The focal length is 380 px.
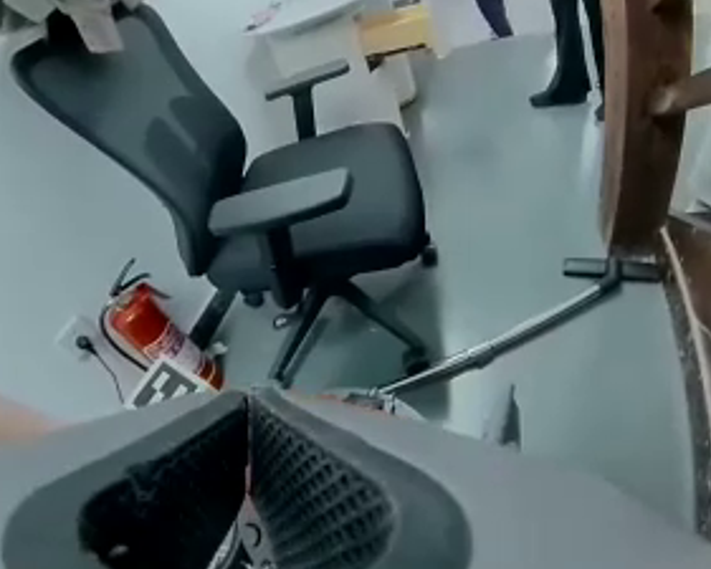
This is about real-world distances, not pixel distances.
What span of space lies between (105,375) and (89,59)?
31.30 inches

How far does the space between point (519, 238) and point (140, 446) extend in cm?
130.6

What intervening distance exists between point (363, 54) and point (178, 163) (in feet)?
2.71

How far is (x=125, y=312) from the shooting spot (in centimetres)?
82.0

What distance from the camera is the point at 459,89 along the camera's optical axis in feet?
6.70

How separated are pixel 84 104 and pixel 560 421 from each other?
1.20 metres

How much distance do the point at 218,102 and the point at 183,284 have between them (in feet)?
1.88

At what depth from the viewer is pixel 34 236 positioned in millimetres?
672

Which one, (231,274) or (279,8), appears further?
(279,8)

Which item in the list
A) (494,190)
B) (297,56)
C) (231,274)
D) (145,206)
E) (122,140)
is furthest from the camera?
(494,190)

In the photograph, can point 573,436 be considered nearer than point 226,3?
Yes

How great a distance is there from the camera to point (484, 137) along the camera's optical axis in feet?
5.43

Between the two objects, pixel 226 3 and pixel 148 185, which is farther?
pixel 226 3

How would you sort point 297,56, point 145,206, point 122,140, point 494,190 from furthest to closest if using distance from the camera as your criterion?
point 494,190, point 297,56, point 145,206, point 122,140

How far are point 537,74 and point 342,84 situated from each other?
1312 mm

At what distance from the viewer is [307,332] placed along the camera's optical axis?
3.644 ft

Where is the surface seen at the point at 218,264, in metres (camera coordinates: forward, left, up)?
(0.805, 0.296, 0.038)

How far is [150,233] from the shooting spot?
98.5 centimetres

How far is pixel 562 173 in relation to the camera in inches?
53.67

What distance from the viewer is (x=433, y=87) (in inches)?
84.34

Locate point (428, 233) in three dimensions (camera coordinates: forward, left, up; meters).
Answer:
(1.303, -0.247, 0.163)

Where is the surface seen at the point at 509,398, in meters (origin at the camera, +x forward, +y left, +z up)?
(0.529, -0.208, -0.154)

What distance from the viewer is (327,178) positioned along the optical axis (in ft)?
1.85
